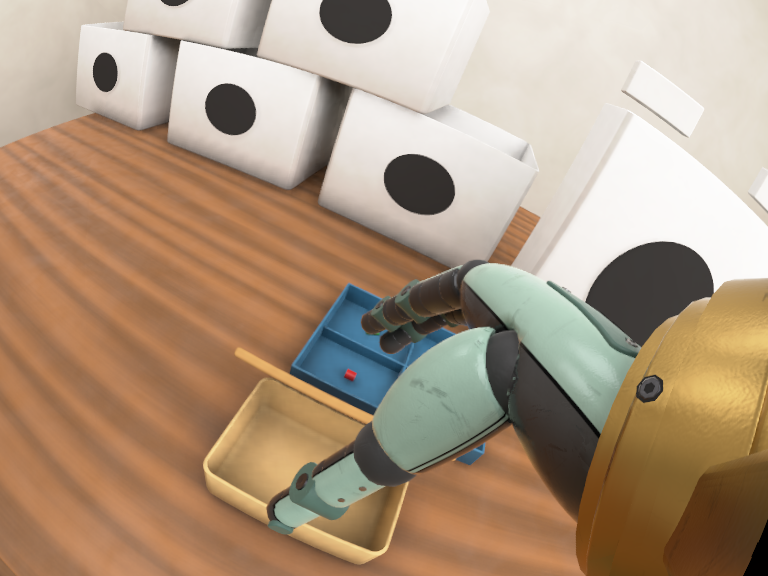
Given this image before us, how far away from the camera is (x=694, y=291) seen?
330 millimetres

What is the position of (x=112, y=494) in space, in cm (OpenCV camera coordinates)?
(-20.7, 15.7, 20.8)

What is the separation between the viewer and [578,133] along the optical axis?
1.608m

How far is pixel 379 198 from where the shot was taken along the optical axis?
0.589 m

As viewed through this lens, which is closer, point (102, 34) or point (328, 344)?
point (328, 344)

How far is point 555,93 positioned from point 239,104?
62.30 inches

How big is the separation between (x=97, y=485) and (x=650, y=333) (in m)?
0.572

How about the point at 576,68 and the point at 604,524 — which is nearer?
the point at 604,524

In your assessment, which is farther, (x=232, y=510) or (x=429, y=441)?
(x=232, y=510)

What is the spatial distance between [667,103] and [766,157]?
211.3cm

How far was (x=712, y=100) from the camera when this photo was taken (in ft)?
4.085

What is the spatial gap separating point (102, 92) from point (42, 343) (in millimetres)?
679

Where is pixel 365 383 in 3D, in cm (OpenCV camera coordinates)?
(-1.9, 9.7, 38.0)

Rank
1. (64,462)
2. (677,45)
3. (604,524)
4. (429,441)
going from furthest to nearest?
(677,45)
(64,462)
(429,441)
(604,524)

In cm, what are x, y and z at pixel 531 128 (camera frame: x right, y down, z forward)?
(72.9, -78.8, 167.4)

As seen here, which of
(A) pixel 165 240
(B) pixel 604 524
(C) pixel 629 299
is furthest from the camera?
(A) pixel 165 240

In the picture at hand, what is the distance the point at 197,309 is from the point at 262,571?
10.66 inches

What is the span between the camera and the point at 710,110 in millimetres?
1276

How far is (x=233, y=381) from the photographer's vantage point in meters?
0.331

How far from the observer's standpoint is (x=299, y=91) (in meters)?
0.531

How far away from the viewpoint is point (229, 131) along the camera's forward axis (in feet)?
1.946

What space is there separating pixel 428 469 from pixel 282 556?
0.752 feet

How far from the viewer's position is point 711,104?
125.8 cm
